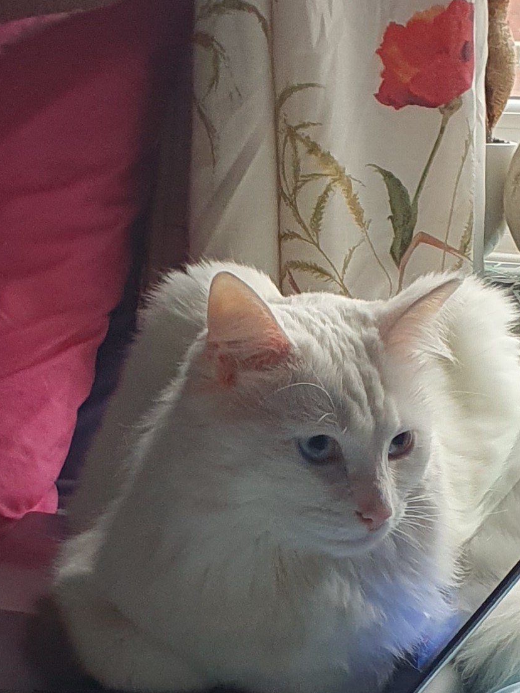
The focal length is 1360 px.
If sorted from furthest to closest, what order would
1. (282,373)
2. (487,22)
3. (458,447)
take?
(487,22), (458,447), (282,373)

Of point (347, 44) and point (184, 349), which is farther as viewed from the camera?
point (347, 44)

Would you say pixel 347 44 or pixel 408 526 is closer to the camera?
pixel 408 526

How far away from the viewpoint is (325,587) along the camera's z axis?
0.76m

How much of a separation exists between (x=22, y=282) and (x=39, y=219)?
6cm

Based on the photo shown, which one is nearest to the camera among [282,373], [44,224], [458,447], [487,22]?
[282,373]

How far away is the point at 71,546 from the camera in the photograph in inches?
36.5

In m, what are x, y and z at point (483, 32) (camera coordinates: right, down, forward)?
(0.21, -0.29, 1.31)

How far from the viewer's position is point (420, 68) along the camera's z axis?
127 cm

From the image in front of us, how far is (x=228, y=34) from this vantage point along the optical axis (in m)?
1.29

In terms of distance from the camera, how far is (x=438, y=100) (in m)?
1.27

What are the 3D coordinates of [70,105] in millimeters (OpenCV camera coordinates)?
(-171, -216, 1251)

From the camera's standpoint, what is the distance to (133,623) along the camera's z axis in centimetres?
81

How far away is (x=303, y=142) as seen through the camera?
1.29m

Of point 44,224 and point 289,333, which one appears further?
point 44,224

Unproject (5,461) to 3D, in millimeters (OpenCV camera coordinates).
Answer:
(-211, 96, 1127)

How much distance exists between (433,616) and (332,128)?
0.61m

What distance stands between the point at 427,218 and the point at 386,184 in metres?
0.05

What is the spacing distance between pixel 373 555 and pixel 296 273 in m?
0.57

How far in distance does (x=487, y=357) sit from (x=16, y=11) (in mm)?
769

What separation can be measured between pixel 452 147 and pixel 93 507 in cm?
53

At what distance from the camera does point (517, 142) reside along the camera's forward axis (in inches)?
65.4

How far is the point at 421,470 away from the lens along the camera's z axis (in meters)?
0.81
